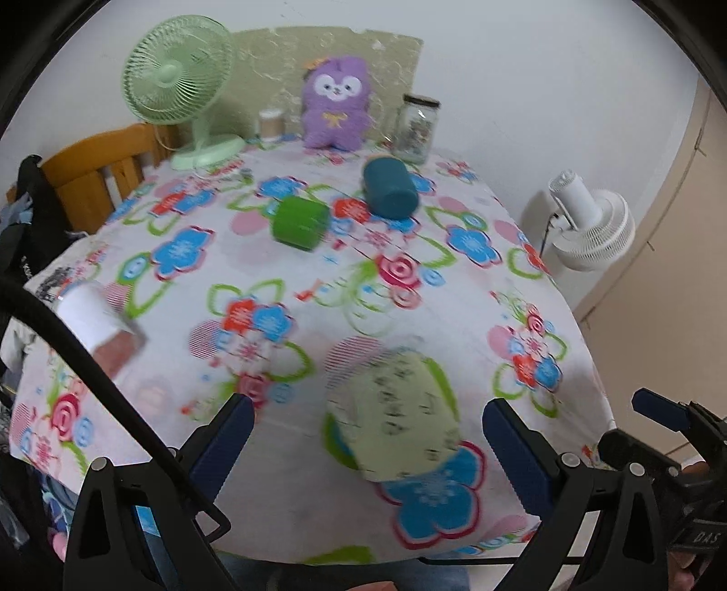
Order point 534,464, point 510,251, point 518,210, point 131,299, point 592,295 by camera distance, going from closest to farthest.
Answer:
1. point 534,464
2. point 131,299
3. point 510,251
4. point 518,210
5. point 592,295

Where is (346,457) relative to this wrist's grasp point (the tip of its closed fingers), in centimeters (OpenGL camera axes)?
(-1.3, -6.2, -4.5)

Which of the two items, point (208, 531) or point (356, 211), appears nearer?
point (208, 531)

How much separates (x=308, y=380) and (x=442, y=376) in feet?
0.359

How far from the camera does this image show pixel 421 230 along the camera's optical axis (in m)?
0.348

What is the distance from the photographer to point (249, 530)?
132mm

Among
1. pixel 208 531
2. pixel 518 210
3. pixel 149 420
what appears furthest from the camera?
pixel 518 210

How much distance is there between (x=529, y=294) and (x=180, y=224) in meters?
0.467

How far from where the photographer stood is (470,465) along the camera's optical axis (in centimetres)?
17.9

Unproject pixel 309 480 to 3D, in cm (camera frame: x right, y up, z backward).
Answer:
(-3.8, -10.9, -16.2)

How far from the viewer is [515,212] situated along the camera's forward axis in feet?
2.480

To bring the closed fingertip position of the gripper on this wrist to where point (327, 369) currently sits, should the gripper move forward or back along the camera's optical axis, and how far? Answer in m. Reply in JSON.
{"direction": "forward", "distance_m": 0.084}

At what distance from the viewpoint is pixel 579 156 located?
0.574 meters

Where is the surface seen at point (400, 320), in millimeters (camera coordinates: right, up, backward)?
(32, -3, -253)

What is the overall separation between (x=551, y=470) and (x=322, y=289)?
236 millimetres

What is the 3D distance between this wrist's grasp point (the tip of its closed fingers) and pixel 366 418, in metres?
0.020

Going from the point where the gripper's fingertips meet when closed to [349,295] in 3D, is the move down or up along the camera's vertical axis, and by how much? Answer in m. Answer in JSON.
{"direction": "up", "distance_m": 0.055}

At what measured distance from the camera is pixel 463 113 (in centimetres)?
51.8

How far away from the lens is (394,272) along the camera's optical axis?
0.953ft

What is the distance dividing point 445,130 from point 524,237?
37.3 centimetres

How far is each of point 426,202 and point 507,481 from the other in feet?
1.248

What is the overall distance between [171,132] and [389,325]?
688mm

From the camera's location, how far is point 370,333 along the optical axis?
0.241m

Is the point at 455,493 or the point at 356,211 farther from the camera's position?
the point at 356,211

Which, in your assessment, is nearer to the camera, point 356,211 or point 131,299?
point 131,299

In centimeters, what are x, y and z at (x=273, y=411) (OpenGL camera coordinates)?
(-6.8, -6.8, -18.8)

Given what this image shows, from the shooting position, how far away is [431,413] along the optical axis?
0.449 ft
